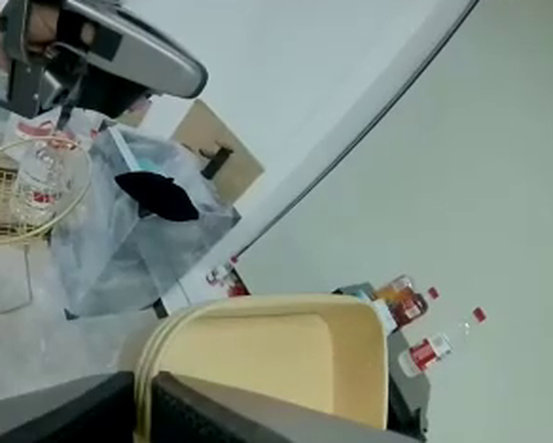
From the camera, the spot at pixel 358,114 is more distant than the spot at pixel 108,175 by 27.5 centimetres.
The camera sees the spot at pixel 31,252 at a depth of 109.4 centimetres.
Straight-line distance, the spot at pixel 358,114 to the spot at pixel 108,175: 101.2 centimetres.
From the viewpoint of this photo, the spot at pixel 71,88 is 17.8 centimetres away.
